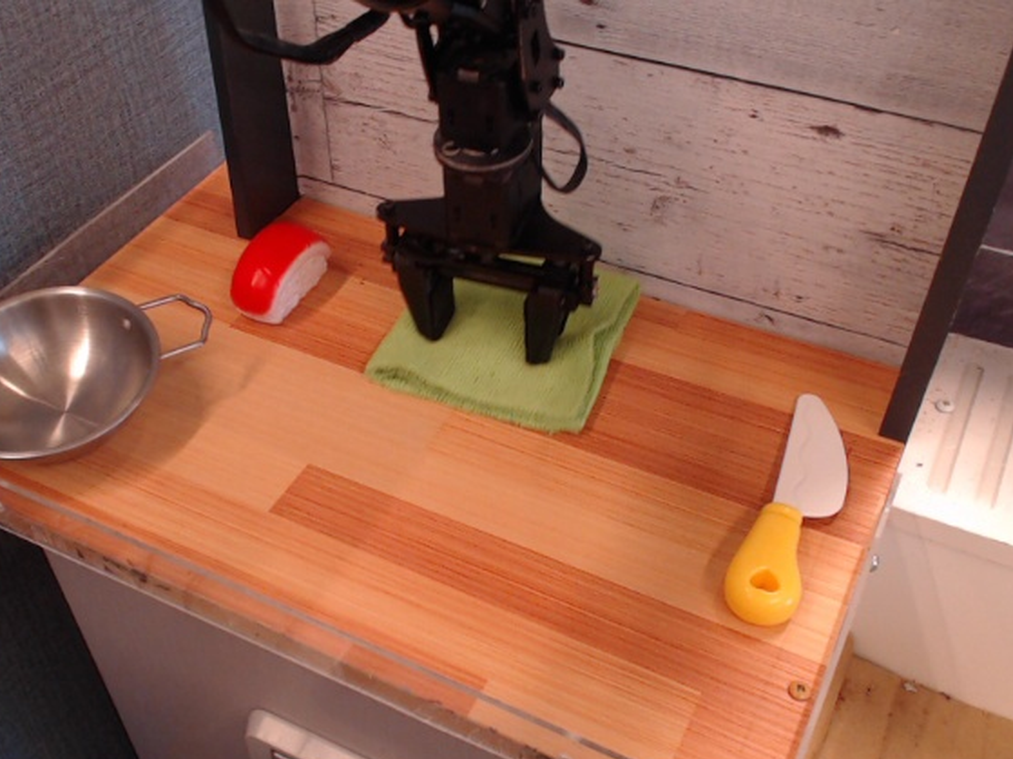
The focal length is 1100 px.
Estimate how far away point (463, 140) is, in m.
0.435
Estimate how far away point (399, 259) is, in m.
0.491
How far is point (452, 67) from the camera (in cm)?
41.8
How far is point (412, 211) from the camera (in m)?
0.491
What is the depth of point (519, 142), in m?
0.443
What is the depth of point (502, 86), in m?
0.412
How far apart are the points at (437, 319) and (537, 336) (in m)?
0.056
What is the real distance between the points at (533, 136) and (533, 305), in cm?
7.0
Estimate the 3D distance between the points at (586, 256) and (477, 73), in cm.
9.0
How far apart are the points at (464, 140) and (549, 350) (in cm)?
10.4
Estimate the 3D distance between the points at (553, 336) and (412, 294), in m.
0.067
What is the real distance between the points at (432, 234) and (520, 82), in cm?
8.8
